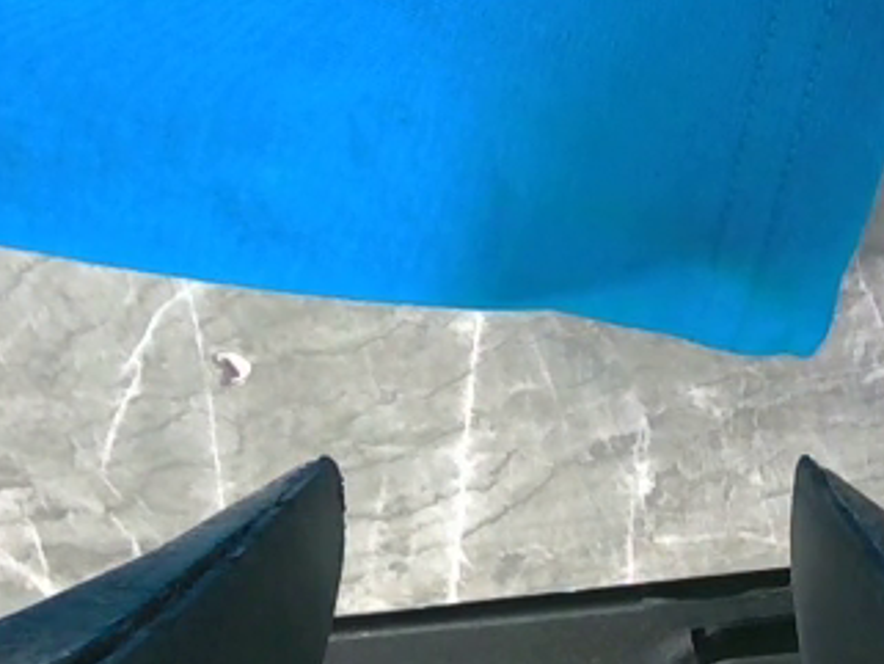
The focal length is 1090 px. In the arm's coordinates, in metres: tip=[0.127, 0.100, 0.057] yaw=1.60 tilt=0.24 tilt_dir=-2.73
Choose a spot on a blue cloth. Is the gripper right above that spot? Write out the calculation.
Blue cloth: pixel (497, 4)
Going straight down, the gripper lands at: (594, 305)
Offset right in the picture ~ -0.014 m
Offset up in the picture ~ 0.050 m
Picture right, in the arm's axes = (cos(yaw), sin(yaw)) = (cos(1.60), sin(1.60)) = (-0.029, 1.000)
Picture up, in the arm's axes = (-sin(yaw), cos(yaw)) = (-1.000, -0.029)
Move = offset right * picture right + offset up * picture up = -0.014 * (-0.029, 1.000) + 0.050 * (-1.000, -0.029) = (-0.050, -0.015) m
Goal = tip + move = (0.127, 0.100) + (-0.050, -0.015) = (0.077, 0.085) m
Length of the move = sqrt((-0.050)**2 + (-0.015)**2) = 0.052 m
Lined up (within 0.02 m)? 0.052 >= 0.02, so no
